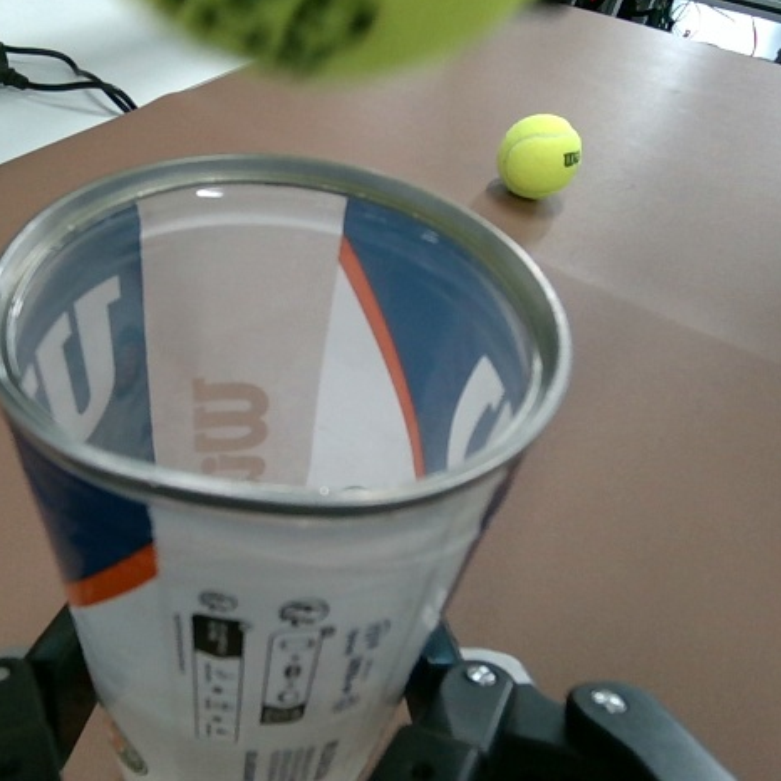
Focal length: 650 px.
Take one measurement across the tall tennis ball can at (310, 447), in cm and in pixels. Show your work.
True size ≈ 10.9 cm
Opposite edges: (210, 157), (398, 701)
Size in the image = √((398 - 210)² + (701 - 157)²) = 576 px
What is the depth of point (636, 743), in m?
0.093
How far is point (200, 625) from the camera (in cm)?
8.6
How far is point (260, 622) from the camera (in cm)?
8.4
